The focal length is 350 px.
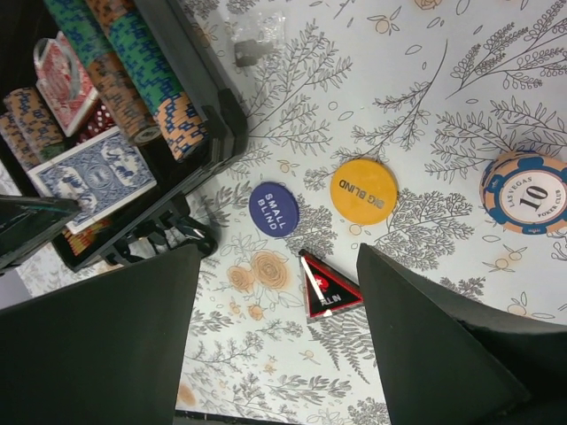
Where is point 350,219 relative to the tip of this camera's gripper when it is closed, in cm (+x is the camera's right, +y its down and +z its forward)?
(5.2, -1.4, 10.6)

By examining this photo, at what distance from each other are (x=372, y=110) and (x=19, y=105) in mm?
371

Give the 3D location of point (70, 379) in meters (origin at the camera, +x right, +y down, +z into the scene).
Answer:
(-0.037, 0.029, 0.060)

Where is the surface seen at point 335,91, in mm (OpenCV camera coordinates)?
(36, -82, 232)

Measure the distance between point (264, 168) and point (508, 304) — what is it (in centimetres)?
19.7

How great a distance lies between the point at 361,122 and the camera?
0.757ft

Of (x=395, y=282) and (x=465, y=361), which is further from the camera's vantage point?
(x=395, y=282)

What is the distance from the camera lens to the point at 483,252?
0.717 feet

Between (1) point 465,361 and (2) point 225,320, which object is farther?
(2) point 225,320

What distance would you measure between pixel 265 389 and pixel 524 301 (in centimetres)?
27.9

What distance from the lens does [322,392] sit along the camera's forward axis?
1.115 feet

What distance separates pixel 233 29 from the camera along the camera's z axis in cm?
25.5

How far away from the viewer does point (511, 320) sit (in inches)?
2.76

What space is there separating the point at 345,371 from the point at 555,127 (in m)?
0.247

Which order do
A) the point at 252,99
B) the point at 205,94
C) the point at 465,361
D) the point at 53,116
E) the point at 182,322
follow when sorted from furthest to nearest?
1. the point at 53,116
2. the point at 252,99
3. the point at 205,94
4. the point at 182,322
5. the point at 465,361

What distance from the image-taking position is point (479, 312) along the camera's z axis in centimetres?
7.7

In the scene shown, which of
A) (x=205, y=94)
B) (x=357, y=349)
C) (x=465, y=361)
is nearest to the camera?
(x=465, y=361)

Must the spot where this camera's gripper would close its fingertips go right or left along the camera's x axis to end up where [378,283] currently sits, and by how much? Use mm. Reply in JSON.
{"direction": "right", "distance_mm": 35}

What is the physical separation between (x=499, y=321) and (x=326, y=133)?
0.637 ft

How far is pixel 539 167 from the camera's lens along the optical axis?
16.3cm

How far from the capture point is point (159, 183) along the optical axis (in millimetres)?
316

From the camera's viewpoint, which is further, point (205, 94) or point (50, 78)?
point (50, 78)

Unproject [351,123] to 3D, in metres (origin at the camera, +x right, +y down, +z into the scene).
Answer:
(0.047, -0.061, 0.234)

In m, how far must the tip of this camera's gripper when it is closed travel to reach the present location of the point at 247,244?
0.177

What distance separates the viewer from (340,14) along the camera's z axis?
0.703 ft

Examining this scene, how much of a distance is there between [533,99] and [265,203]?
191mm

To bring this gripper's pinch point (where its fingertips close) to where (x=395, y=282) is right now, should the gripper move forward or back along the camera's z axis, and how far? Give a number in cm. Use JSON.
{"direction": "back", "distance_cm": 4.8}
